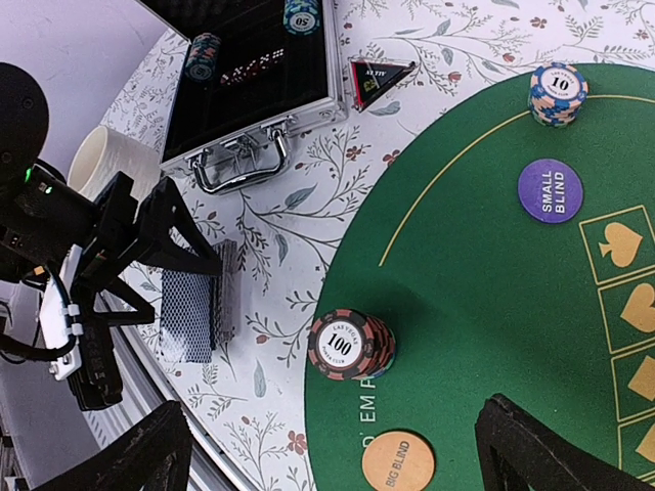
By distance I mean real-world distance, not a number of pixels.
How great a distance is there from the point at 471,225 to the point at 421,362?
0.096 meters

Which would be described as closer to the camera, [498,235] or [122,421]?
[498,235]

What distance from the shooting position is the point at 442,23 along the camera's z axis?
0.278m

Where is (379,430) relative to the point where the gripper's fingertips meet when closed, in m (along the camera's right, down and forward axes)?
(0.032, 0.072, 0.115)

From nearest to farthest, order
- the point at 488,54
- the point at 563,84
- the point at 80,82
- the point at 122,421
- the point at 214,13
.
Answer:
the point at 563,84, the point at 488,54, the point at 122,421, the point at 214,13, the point at 80,82

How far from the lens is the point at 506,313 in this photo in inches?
7.74

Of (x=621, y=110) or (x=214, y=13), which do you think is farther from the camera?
(x=214, y=13)

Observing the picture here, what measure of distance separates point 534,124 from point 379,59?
152 mm

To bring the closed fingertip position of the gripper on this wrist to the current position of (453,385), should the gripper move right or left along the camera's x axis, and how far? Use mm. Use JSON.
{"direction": "right", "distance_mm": 77}

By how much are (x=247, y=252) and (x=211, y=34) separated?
11.62 inches

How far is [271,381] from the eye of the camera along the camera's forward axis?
0.830 ft

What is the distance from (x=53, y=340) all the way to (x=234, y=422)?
0.160m

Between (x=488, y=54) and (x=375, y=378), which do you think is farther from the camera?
(x=488, y=54)

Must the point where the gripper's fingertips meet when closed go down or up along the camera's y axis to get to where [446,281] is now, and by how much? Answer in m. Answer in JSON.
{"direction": "up", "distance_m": 0.027}

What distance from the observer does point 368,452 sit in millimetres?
203

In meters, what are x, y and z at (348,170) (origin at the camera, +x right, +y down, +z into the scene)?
(0.016, -0.058, 0.275)

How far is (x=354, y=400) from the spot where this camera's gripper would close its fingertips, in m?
0.140

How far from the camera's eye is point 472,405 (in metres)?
0.189

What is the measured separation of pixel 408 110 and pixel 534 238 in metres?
0.142

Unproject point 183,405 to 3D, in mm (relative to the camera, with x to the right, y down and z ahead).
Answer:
(-136, 152, 284)

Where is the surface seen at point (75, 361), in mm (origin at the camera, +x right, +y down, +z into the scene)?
(-136, 63, 145)

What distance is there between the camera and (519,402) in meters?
0.178

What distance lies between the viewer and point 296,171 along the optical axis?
0.973 feet

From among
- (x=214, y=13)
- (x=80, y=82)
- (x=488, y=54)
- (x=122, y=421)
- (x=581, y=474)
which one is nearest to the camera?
(x=581, y=474)

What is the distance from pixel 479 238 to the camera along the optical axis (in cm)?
21.7

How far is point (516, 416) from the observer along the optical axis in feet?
0.244

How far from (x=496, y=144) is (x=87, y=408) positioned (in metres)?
0.318
